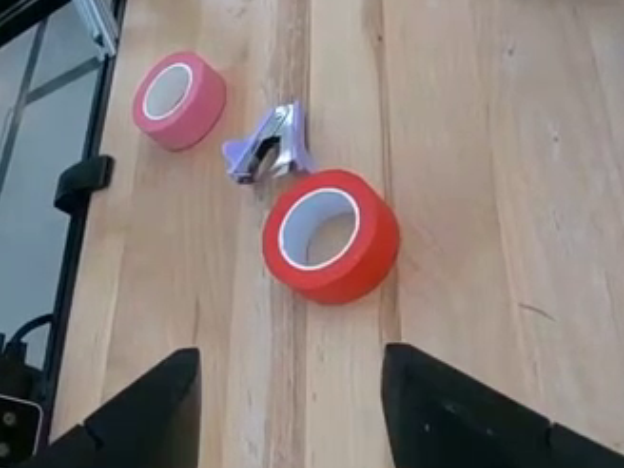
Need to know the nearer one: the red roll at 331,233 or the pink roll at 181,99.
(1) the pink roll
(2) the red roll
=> 2
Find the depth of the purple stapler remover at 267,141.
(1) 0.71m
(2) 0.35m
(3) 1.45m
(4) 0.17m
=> 2
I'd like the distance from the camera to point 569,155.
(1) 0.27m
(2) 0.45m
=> 1
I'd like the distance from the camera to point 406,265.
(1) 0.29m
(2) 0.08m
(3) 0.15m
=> 1
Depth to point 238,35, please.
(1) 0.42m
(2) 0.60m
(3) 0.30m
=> 1
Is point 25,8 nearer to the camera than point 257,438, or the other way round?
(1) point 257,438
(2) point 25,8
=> 1
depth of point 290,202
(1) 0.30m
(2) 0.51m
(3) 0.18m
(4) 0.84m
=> 1
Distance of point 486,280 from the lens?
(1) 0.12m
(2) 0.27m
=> 2
